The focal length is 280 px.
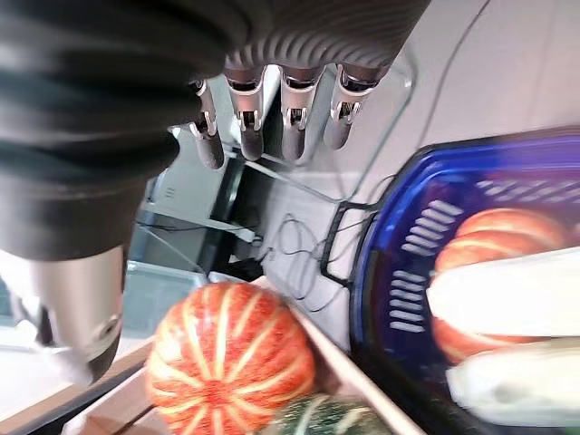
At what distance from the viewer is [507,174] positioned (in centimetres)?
35.1

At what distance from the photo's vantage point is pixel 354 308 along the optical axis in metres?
0.43

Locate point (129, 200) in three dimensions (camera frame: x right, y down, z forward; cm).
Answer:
(-3.1, -0.6, 6.0)

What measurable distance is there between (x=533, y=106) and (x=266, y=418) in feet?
3.06

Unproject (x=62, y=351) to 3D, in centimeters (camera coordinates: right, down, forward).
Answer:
(-4.9, 2.8, 6.6)

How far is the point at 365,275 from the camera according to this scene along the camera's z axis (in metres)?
0.43

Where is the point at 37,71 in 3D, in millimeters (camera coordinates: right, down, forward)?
(-34, -23, 41)

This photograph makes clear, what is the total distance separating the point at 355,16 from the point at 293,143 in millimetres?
113

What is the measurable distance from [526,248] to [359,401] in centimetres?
25.4

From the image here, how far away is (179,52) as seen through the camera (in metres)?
0.05

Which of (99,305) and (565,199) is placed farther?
(565,199)

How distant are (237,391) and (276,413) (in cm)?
5.2

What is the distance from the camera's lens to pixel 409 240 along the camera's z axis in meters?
0.46

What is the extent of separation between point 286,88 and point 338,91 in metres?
0.03

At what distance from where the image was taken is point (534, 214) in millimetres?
345

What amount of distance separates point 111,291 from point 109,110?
1.60 inches

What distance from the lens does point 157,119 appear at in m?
0.06

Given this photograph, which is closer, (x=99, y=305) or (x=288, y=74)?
(x=99, y=305)

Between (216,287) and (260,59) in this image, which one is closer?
(260,59)

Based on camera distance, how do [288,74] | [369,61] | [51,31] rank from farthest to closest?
[288,74], [369,61], [51,31]

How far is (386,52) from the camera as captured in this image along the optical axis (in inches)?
3.23

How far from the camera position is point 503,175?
35.6 cm

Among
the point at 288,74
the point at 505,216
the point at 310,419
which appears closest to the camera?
the point at 288,74
